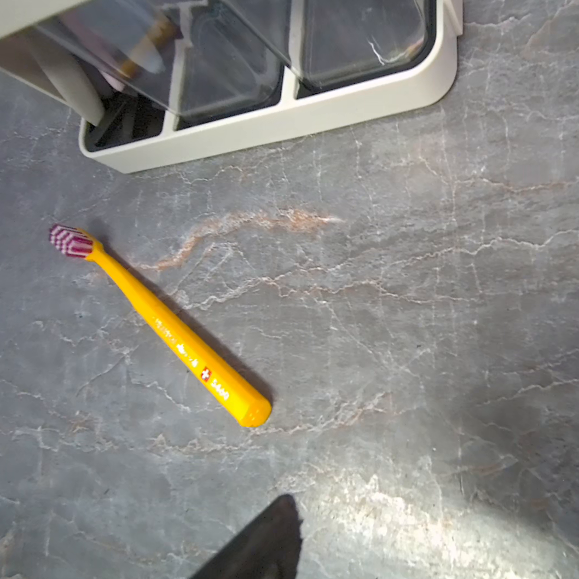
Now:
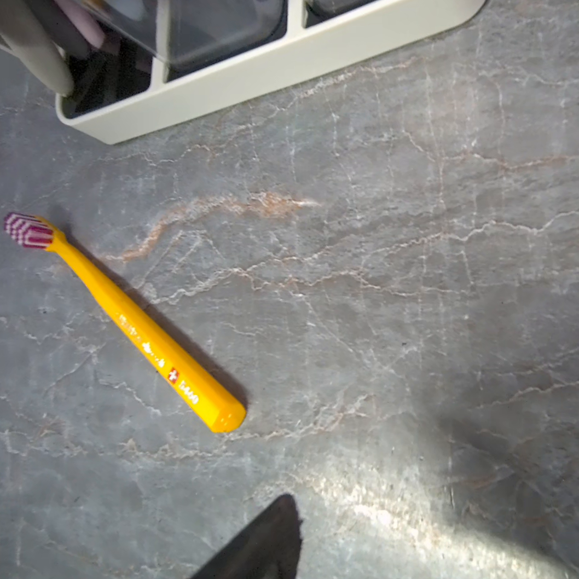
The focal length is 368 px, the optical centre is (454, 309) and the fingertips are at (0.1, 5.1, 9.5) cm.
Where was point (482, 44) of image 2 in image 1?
[490, 83]
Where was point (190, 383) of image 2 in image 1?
[221, 381]
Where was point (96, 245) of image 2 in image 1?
[132, 255]
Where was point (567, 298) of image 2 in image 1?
[565, 306]
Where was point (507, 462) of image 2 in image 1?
[511, 452]
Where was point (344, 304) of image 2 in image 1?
[364, 310]
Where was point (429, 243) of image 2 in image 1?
[442, 256]
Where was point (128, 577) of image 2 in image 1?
[155, 564]
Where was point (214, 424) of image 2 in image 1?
[243, 419]
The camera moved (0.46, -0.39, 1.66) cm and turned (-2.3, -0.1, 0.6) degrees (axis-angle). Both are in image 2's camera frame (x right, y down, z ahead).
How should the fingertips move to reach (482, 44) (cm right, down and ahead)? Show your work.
In image 1: (490, 83)
Lens distortion: small
With the camera's turn undone = (490, 83) rotated by (2.3, 0.1, -0.6) degrees = (489, 62)
Shift in y = 62 - 44 = 18 px
Pixels from centre = 62 - 309 = -247 px
Depth = (focal length * move down - pixels from centre * move ahead) / shift = (368 * (-0.39) - (-247) * 1.66) / 18 = (-143.52 - (-410.02)) / 18 = 266.5 / 18 = 14.8 cm
Right of the camera: about 1.1 cm
Down from the camera: about -9.9 cm
From the fingertips = (right, down, depth) - fingertips = (1.1, -9.9, 14.8) - (0.1, 5.1, 9.5) = (1.0, -15.0, 5.3) cm
Would the fingertips close on that exact spot? no
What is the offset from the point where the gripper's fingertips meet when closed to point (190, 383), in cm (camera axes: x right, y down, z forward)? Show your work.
In image 1: (221, 381)
Lens distortion: small
With the camera's turn undone = (221, 381) rotated by (2.3, 0.1, -0.6) degrees = (224, 368)
Shift in x = 224 - 190 = 34 px
Pixels from centre = 224 - 454 = -230 px
Depth = (focal length * move right - pixels from centre * move ahead) / shift = (368 * 0.46 - (-230) * 1.66) / 34 = (169.28 - (-381.8)) / 34 = 551.08 / 34 = 16.2 cm
Right of the camera: about -11.7 cm
Down from the camera: about 3.0 cm
From the fingertips = (right, down, depth) - fingertips = (-11.7, 3.0, 16.2) - (0.1, 5.1, 9.5) = (-11.8, -2.1, 6.7) cm
Would the fingertips close on that exact spot? no
